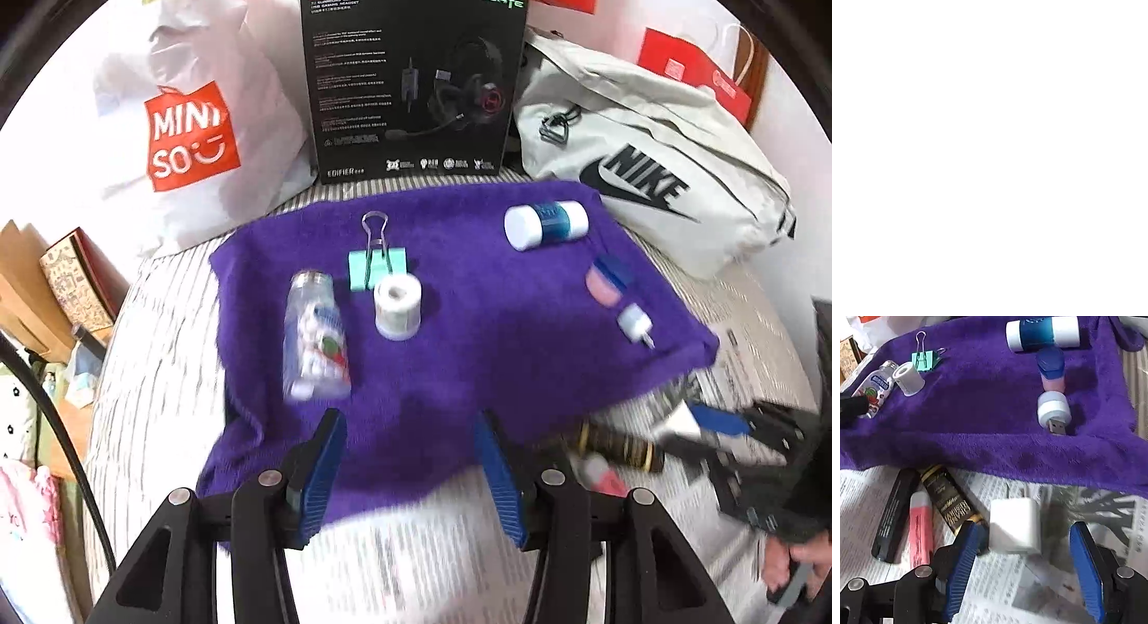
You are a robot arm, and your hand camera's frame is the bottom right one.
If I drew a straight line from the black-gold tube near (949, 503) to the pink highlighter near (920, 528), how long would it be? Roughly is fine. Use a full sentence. Measured point to point, the black-gold tube near (949, 503) and the pink highlighter near (920, 528) are 3 cm apart.
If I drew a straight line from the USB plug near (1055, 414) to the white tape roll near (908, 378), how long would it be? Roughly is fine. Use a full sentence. Measured point to point, the USB plug near (1055, 414) and the white tape roll near (908, 378) are 18 cm apart.
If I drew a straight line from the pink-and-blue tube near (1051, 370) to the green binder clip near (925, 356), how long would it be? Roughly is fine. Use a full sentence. Measured point to point, the pink-and-blue tube near (1051, 370) and the green binder clip near (925, 356) are 18 cm apart.
